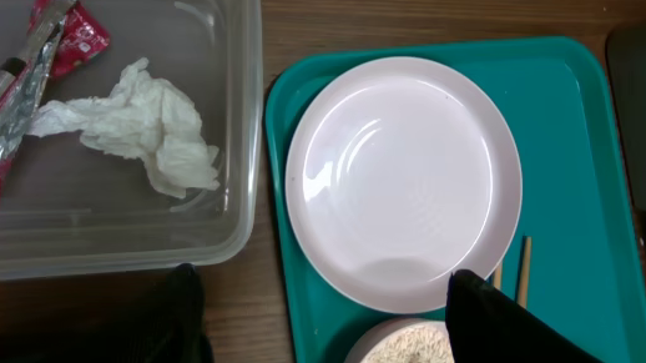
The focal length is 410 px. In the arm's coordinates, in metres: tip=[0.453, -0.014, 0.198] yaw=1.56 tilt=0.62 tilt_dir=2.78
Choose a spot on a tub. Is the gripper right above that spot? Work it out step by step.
Tub: pixel (246, 104)
Where the gripper would land: (258, 222)
Error right in the picture ≈ -0.015 m
Error up in the picture ≈ 0.063 m
Picture right, in the arm's axes = (cos(yaw), sin(yaw)) = (cos(1.56), sin(1.56)) = (0.011, 1.000)
Picture up, in the arm's axes = (-sin(yaw), cos(yaw)) = (-1.000, 0.011)
Move = error right · picture right + error up · picture up = -0.015 · (0.011, 1.000) + 0.063 · (-1.000, 0.011) = (-0.063, -0.014) m
Goal = tip + move = (0.453, -0.014) + (-0.063, -0.014) = (0.390, -0.028) m
Distance to move = √((-0.063)² + (-0.014)²) = 0.065 m
Lined up (within 0.02 m)? 0.065 ≥ 0.02, so no
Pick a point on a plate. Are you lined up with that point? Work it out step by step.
Plate: pixel (400, 177)
Where the gripper would land: (258, 222)
Error right in the picture ≈ 0.108 m
Error up in the picture ≈ 0.033 m
Picture right, in the arm's axes = (cos(yaw), sin(yaw)) = (cos(1.56), sin(1.56)) = (0.011, 1.000)
Picture up, in the arm's axes = (-sin(yaw), cos(yaw)) = (-1.000, 0.011)
Move = error right · picture right + error up · picture up = 0.108 · (0.011, 1.000) + 0.033 · (-1.000, 0.011) = (-0.032, 0.108) m
Goal = tip + move = (0.453, -0.014) + (-0.032, 0.108) = (0.421, 0.094) m
Distance to move = √((-0.032)² + 0.108²) = 0.113 m
Lined up (within 0.02 m)? 0.113 ≥ 0.02, so no
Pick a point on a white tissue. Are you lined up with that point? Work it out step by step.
White tissue: pixel (144, 135)
Where the gripper would land: (258, 222)
Error right in the picture ≈ -0.072 m
Error up in the picture ≈ 0.054 m
Picture right, in the arm's axes = (cos(yaw), sin(yaw)) = (cos(1.56), sin(1.56)) = (0.011, 1.000)
Picture up, in the arm's axes = (-sin(yaw), cos(yaw)) = (-1.000, 0.011)
Move = error right · picture right + error up · picture up = -0.072 · (0.011, 1.000) + 0.054 · (-1.000, 0.011) = (-0.055, -0.071) m
Goal = tip + move = (0.453, -0.014) + (-0.055, -0.071) = (0.398, -0.085) m
Distance to move = √((-0.055)² + (-0.071)²) = 0.090 m
Lined up (within 0.02 m)? 0.090 ≥ 0.02, so no
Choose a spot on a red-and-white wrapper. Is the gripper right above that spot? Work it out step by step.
Red-and-white wrapper: pixel (14, 104)
Where the gripper would land: (258, 222)
Error right in the picture ≈ -0.139 m
Error up in the picture ≈ 0.069 m
Picture right, in the arm's axes = (cos(yaw), sin(yaw)) = (cos(1.56), sin(1.56)) = (0.011, 1.000)
Picture up, in the arm's axes = (-sin(yaw), cos(yaw)) = (-1.000, 0.011)
Move = error right · picture right + error up · picture up = -0.139 · (0.011, 1.000) + 0.069 · (-1.000, 0.011) = (-0.071, -0.138) m
Goal = tip + move = (0.453, -0.014) + (-0.071, -0.138) = (0.382, -0.152) m
Distance to move = √((-0.071)² + (-0.138)²) = 0.155 m
Lined up (within 0.02 m)? 0.155 ≥ 0.02, so no
